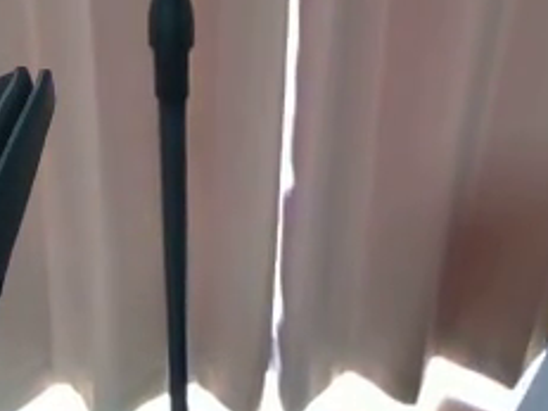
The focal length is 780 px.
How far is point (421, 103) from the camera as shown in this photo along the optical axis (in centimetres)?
86.0

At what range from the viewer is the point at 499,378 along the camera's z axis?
3.996 feet

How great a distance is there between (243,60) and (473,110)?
0.273 metres

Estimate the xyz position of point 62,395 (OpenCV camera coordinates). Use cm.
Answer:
(-30.8, 27.5, 116.0)

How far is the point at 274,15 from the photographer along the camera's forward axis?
771 mm

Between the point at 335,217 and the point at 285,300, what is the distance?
5.94 inches

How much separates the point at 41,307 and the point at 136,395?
212mm

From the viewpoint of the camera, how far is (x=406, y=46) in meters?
0.814

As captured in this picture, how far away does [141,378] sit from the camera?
1137 mm

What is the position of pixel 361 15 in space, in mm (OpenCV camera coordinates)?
(92, -198, 784)

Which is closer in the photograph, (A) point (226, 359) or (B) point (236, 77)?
(B) point (236, 77)

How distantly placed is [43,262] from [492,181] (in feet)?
1.885

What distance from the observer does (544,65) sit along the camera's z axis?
0.851 metres

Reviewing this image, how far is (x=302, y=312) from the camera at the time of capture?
106.6cm

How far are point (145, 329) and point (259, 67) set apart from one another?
0.439m

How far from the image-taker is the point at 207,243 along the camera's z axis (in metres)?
0.976

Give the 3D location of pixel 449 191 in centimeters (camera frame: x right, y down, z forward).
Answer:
(21.7, -2.0, 95.0)

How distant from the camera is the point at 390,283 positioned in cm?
105.0

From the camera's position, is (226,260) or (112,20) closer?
(112,20)

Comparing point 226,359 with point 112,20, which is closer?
point 112,20

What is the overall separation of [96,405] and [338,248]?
0.442 meters
